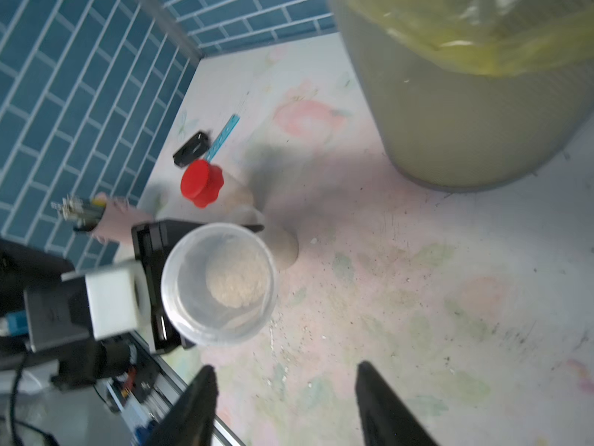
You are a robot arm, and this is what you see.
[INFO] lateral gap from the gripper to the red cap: 126 mm left.
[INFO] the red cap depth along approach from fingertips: 315 mm.
